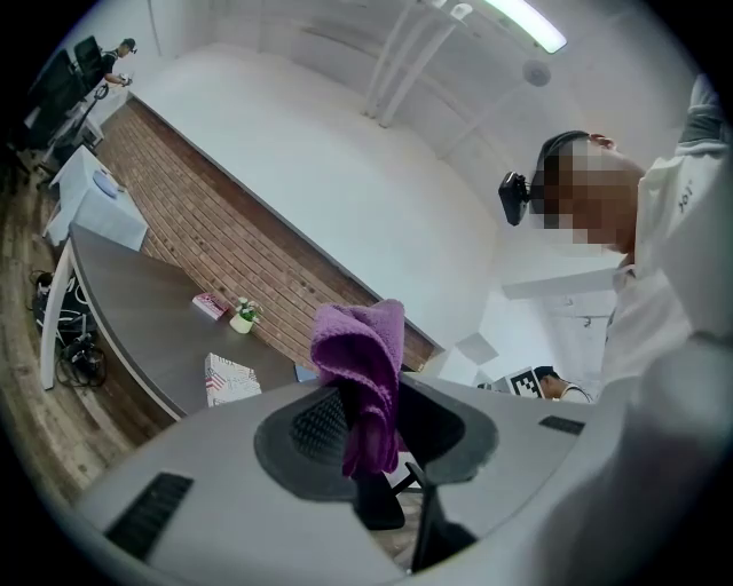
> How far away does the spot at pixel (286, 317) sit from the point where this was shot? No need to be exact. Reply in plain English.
From where the picture was taken, the spot at pixel (286, 317) is about 102 cm away.
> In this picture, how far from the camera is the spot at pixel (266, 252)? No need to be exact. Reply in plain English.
The z-distance from the camera to the spot at pixel (266, 252) is 101 cm.
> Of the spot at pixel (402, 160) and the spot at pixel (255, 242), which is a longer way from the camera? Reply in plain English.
Of the pair the spot at pixel (402, 160) and the spot at pixel (255, 242), the one farther out is the spot at pixel (402, 160).
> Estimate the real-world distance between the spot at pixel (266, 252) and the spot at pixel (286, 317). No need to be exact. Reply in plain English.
The segment joining the spot at pixel (266, 252) and the spot at pixel (286, 317) has a length of 44 cm.
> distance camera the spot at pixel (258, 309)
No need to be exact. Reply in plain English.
The distance between the lens and the spot at pixel (258, 309) is 96 cm.
